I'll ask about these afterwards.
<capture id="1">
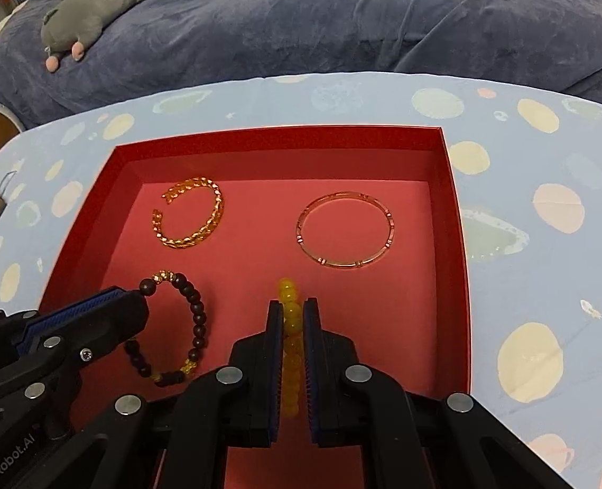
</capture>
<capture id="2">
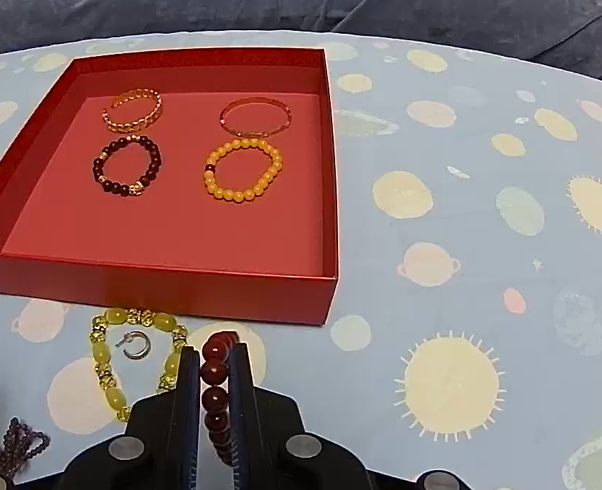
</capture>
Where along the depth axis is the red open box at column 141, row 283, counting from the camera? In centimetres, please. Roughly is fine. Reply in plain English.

In this image, the depth of the red open box at column 141, row 283 is roughly 23 cm.

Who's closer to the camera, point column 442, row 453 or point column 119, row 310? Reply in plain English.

Comparing point column 442, row 453 and point column 119, row 310, the smaller distance from the camera belongs to point column 442, row 453.

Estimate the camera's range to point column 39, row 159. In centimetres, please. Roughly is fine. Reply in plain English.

In this image, the depth of point column 39, row 159 is roughly 32 cm.

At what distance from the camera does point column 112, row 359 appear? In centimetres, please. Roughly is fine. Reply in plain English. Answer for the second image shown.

As far as I can tell, point column 112, row 359 is 24 cm from the camera.

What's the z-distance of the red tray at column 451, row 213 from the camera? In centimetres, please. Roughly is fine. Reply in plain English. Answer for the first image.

From the lens, the red tray at column 451, row 213 is about 15 cm away.

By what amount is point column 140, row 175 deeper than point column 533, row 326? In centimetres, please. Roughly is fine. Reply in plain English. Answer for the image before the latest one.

Subtracting the depth of point column 533, row 326 from that of point column 140, row 175 gives 10 cm.

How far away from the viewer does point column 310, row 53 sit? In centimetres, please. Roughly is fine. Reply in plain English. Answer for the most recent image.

Relative to the camera, point column 310, row 53 sits at a depth of 37 cm.

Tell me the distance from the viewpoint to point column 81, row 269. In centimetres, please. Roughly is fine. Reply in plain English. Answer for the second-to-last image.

The z-distance from the camera to point column 81, row 269 is 20 cm.

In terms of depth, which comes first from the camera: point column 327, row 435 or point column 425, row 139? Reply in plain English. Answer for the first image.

Checking point column 327, row 435 against point column 425, row 139, the one with less depth is point column 327, row 435.

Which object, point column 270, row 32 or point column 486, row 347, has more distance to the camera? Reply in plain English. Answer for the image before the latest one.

Between point column 270, row 32 and point column 486, row 347, the greater distance from the camera belongs to point column 270, row 32.

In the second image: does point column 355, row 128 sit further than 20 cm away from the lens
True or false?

true

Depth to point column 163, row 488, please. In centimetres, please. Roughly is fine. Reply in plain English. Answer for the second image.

The distance between the camera and point column 163, row 488 comes out to 7 cm.

